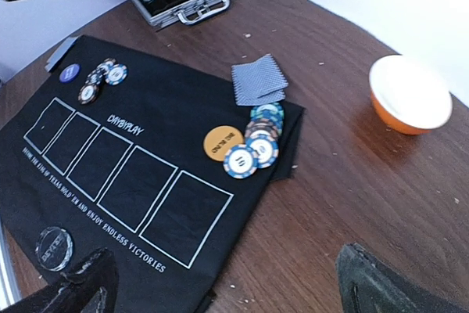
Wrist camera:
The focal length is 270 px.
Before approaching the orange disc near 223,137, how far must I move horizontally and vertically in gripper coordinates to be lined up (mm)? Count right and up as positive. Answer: [-1, -60]
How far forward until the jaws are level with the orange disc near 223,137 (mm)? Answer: 233
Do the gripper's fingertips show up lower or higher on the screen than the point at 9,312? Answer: Higher.
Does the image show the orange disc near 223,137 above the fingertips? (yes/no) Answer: Yes.
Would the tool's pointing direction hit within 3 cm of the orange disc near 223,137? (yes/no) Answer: No.
